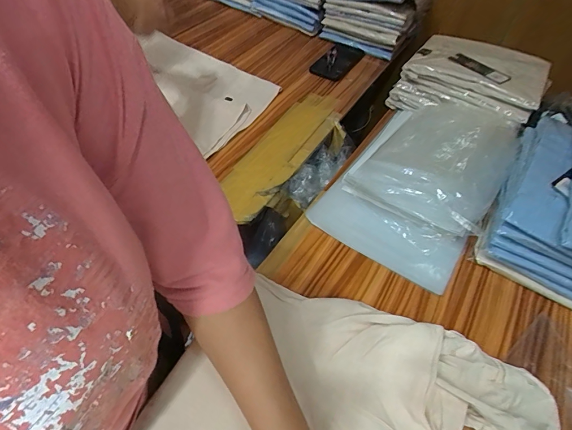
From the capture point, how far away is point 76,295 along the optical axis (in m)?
0.180

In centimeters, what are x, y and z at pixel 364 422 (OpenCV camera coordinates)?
(8.6, 22.7, 39.2)

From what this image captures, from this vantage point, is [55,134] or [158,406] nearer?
[55,134]

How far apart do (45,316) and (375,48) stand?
0.991m

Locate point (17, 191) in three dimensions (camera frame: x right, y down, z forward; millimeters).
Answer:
(-115, -10, 154)

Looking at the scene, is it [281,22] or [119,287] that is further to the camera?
[281,22]

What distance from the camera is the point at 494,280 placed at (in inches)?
21.30

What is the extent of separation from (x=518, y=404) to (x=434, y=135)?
45.3 centimetres

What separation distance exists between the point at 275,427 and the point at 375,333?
19.3 cm

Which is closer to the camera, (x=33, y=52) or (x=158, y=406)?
(x=33, y=52)

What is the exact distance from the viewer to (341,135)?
0.761 m

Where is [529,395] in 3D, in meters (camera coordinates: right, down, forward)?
(0.272, 0.201, 0.401)

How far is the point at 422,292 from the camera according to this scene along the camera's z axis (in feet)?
1.676

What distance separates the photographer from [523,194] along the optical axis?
478 millimetres

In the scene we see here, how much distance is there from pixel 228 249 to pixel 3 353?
178mm

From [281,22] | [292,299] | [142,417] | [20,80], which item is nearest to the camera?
[20,80]

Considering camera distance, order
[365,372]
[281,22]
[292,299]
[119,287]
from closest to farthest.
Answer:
[119,287] → [365,372] → [292,299] → [281,22]

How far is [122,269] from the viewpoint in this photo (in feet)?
0.672

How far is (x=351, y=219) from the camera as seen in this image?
588mm

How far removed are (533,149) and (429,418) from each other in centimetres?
43.1

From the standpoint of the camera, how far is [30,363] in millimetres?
166

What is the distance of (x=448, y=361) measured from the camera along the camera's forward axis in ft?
1.405

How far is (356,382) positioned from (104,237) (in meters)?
0.343
